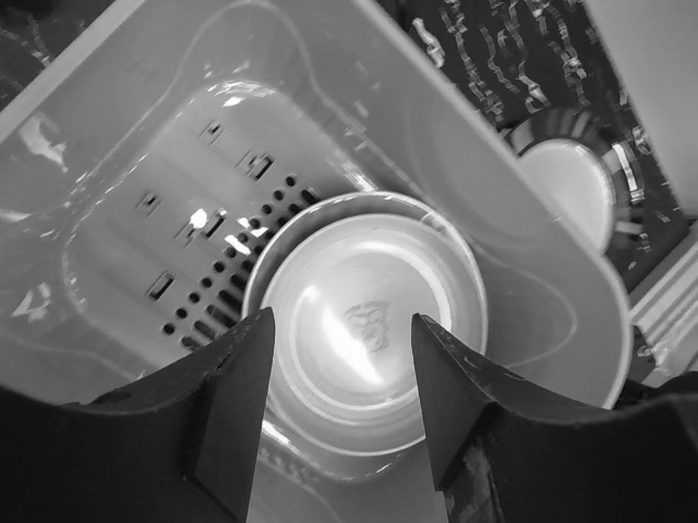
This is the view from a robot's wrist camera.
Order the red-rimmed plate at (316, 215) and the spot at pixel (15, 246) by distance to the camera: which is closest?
The spot at pixel (15, 246)
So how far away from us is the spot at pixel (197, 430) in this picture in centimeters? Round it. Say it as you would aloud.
Seven centimetres
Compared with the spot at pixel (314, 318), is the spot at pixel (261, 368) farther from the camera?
Nope
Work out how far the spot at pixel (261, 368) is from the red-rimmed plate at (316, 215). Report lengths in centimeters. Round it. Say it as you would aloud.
Twenty-three centimetres
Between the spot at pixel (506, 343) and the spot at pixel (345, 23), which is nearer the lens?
The spot at pixel (345, 23)
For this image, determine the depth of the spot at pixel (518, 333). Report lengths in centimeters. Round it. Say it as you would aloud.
Thirty-nine centimetres
